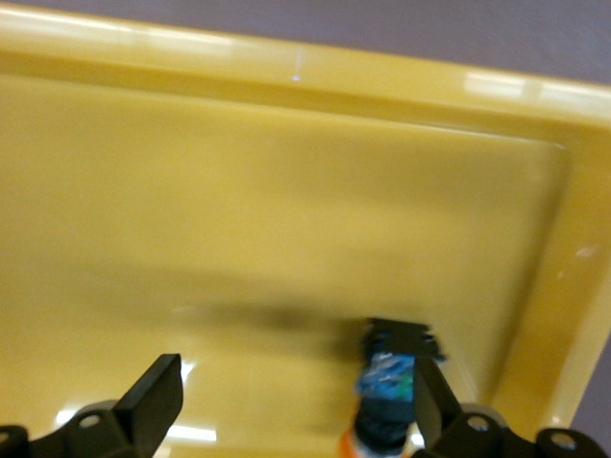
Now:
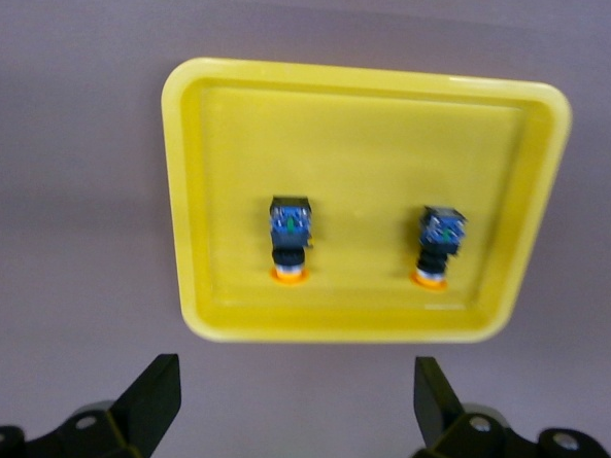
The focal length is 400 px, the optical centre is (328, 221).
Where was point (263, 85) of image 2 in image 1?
[18, 63]
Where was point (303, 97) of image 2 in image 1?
[115, 94]
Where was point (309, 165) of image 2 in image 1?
[139, 230]
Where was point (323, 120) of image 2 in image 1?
[159, 145]
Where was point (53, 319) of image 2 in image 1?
out of view
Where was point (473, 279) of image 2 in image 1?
hidden
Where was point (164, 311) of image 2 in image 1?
out of view
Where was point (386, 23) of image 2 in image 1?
out of view
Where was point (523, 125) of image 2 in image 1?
[568, 175]
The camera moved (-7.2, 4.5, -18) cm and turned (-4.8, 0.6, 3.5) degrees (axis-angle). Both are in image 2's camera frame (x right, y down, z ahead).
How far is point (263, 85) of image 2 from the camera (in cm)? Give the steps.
Match in image 1: (18, 63)
Lens distortion: small
Without the rotation = (18, 63) rotated by (4.8, -0.6, -3.5) degrees = (-11, 42)
Shift in x = -11 - 263 = -274 px
Pixels from centre = -11 - 328 = -339 px
Depth = (focal length * move right - pixels from centre * move ahead) / shift = (400 * (-7.2) - (-339) * (-18)) / (-274) = (-2880 - 6102) / (-274) = -8982 / (-274) = 32.8 cm
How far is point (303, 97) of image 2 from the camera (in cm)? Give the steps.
Match in image 1: (115, 94)
Lens distortion: small
Without the rotation = (115, 94) rotated by (4.8, -0.6, -3.5) degrees = (94, 69)
Shift in x = 94 - 303 = -209 px
Pixels from centre = 94 - 328 = -234 px
Depth = (focal length * move right - pixels from centre * move ahead) / shift = (400 * (-7.2) - (-234) * (-18)) / (-209) = (-2880 - 4212) / (-209) = -7092 / (-209) = 33.9 cm
